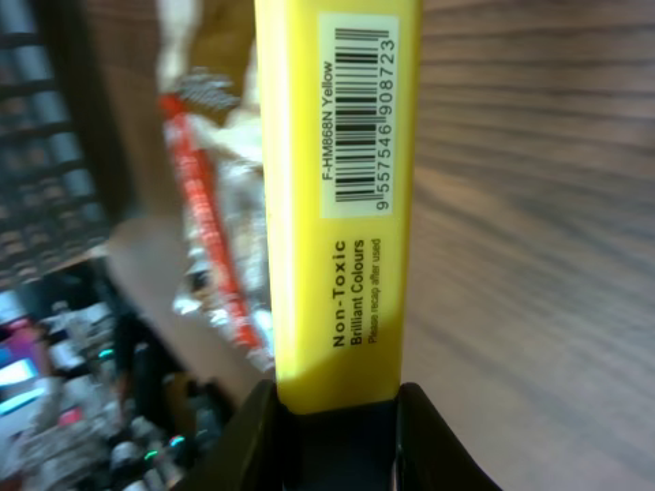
<question>Which one is closer to the lens, the spot at (598,453) or the spot at (430,388), in this image?</question>
<answer>The spot at (598,453).</answer>
<question>Which one is closer to the lens, the spot at (494,340) or the spot at (646,393), in this image?</question>
<answer>The spot at (646,393).</answer>
<question>Depth reading at the spot at (576,224)? No need to be exact.</question>
<answer>Around 128 mm.</answer>
<question>If I'm looking through this camera, how far away is the spot at (470,62)? No need to be exact.</question>
<answer>Around 134 mm.</answer>
<question>What distance is the spot at (609,368) from the camera at? No need to be exact.</question>
<answer>Around 138 mm.</answer>
